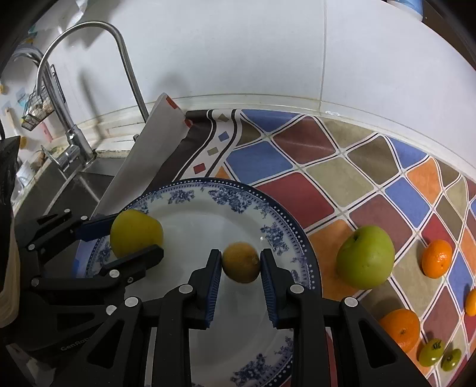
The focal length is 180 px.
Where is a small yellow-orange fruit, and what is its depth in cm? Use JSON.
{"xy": [242, 262], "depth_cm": 10.4}
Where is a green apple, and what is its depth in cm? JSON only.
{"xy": [365, 257], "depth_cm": 9.8}
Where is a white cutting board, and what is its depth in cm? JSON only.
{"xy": [149, 149], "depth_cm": 20.9}
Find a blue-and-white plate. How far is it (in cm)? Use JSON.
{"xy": [286, 226], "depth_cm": 15.0}
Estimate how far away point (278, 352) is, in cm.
9.2
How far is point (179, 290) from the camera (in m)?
0.072
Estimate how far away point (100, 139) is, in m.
0.364
